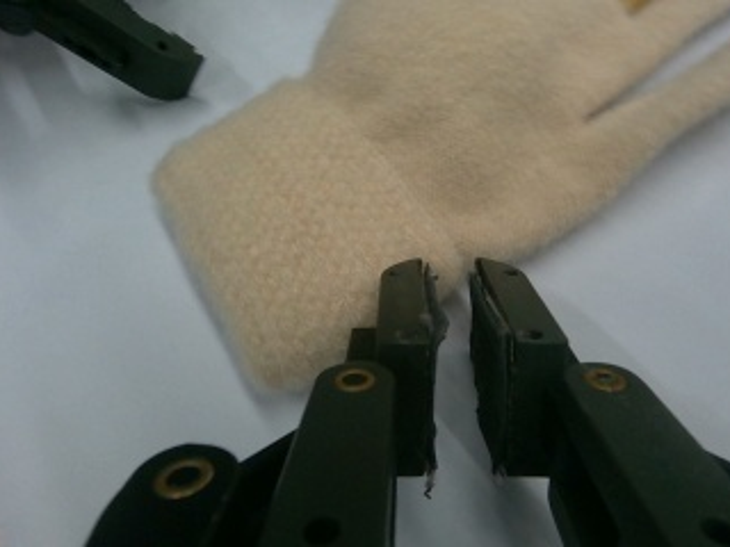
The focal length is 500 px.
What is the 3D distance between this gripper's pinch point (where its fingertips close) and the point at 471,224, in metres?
0.018

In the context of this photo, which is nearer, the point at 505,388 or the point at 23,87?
the point at 505,388

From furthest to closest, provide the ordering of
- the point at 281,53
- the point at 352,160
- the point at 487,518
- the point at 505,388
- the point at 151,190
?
the point at 281,53, the point at 151,190, the point at 352,160, the point at 487,518, the point at 505,388

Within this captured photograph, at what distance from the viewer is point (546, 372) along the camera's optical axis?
0.231 ft

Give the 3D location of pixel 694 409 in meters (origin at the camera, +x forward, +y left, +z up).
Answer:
(0.097, -0.069, -0.028)

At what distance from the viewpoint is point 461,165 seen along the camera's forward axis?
0.115 meters

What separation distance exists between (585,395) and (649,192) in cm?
7.8

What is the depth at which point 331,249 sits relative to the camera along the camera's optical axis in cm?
10.4

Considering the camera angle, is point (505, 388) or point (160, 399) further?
point (160, 399)

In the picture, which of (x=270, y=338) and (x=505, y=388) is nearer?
(x=505, y=388)

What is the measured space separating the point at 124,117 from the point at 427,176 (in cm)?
11.5

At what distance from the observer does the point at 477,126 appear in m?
0.116

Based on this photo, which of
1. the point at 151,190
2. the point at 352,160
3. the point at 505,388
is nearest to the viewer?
the point at 505,388

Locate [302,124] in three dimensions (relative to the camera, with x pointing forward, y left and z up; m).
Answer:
(0.130, 0.016, 0.039)

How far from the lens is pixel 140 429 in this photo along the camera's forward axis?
0.119m

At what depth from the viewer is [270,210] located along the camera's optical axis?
115 millimetres

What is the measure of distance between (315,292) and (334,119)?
50mm

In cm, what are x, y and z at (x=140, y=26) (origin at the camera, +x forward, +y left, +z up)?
(14.8, 6.4, 7.1)

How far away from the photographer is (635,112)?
0.381ft

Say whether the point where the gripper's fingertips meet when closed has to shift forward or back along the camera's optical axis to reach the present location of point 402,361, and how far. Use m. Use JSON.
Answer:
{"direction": "back", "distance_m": 0.039}

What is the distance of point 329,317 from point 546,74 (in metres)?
0.081

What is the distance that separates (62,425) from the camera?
12.3 cm

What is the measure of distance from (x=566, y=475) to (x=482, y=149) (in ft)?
0.249

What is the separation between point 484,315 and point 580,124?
6.9 centimetres

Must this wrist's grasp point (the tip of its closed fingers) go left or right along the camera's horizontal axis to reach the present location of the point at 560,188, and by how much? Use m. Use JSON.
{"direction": "right", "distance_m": 0.027}

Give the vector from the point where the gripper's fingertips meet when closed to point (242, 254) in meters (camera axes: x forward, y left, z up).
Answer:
(0.001, 0.045, 0.011)

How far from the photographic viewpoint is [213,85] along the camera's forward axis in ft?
0.570
